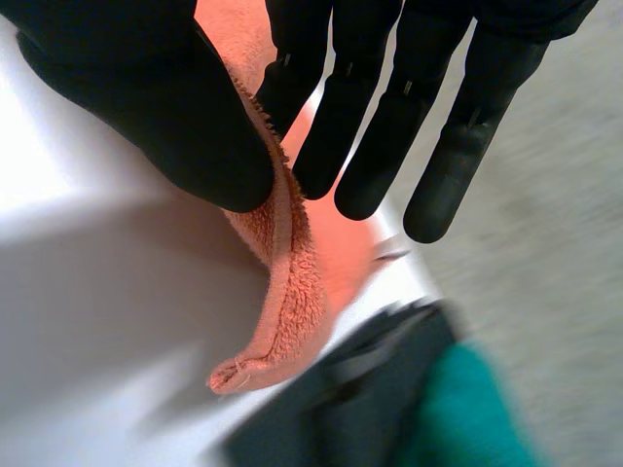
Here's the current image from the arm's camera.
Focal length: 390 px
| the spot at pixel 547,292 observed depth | 50.9 cm |
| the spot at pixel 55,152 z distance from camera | 17.9 cm |
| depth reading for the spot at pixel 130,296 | 17.7 cm |
